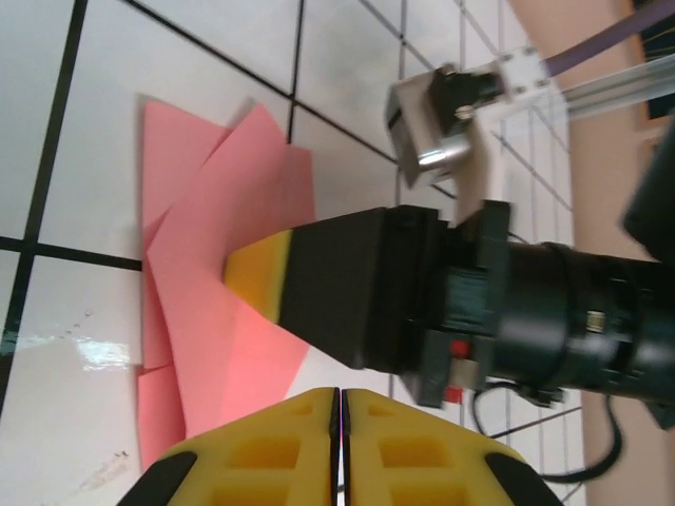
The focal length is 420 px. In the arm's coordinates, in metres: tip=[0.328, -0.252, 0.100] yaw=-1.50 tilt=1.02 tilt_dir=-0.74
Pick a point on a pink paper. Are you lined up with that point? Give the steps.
Pink paper: at (160, 411)
Where the gripper would land, going straight down: (150, 374)
Gap right in the picture ≈ 0.005 m
Gap up in the picture ≈ -0.013 m
Picture right, in the arm's axes = (cos(yaw), sin(yaw)) = (cos(-1.50), sin(-1.50)) = (0.071, -0.997)
Picture up, in the arm's axes = (-sin(yaw), cos(yaw)) = (0.997, 0.071)
Move = gap right × picture right + gap up × picture up = 0.005 × (0.071, -0.997) + (-0.013) × (0.997, 0.071) = (-0.013, -0.006) m
New position = tip + move = (0.328, -0.252) + (-0.013, -0.006) = (0.315, -0.258) m
Distance to move = √((-0.013)² + (-0.006)²) = 0.014 m
Lined up (within 0.02 m)? 0.014 < 0.02, so yes
